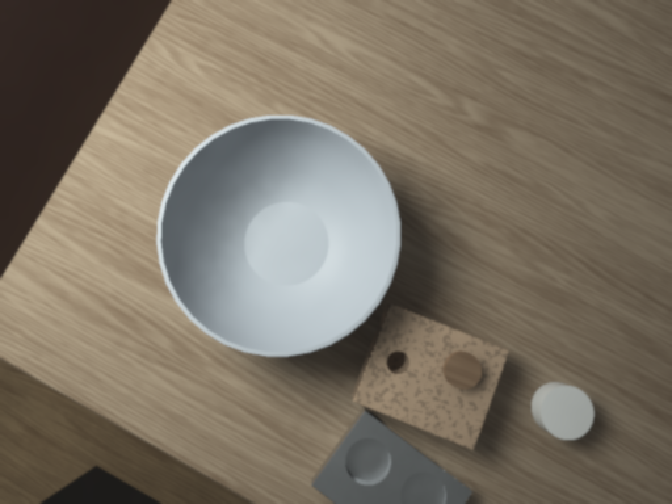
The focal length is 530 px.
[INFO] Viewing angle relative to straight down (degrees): 6 degrees
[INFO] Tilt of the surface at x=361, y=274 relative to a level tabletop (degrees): 54 degrees
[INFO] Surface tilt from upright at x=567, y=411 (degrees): 90 degrees
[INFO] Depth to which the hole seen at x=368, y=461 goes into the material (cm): 1 centimetre
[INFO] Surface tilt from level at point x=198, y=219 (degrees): 56 degrees
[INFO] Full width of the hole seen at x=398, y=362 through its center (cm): 2 centimetres
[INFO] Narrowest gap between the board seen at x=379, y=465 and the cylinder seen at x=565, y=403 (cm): 8 centimetres
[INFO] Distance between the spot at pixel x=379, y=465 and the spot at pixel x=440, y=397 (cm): 8 centimetres
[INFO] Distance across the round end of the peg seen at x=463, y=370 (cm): 3 centimetres
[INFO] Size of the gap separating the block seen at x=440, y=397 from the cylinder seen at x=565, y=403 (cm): 4 centimetres
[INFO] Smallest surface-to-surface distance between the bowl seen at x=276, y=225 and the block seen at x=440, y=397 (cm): 2 centimetres
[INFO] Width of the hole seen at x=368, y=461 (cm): 4 centimetres
